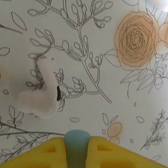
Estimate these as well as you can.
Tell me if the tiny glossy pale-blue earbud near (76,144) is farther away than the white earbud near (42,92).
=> Nope.
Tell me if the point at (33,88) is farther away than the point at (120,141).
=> Nope.
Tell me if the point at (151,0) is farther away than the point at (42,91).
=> Yep.
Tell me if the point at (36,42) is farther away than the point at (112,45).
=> Nope.
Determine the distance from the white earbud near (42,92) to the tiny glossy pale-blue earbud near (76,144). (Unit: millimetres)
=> 38 mm
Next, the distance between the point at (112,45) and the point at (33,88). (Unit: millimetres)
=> Approximately 58 mm.
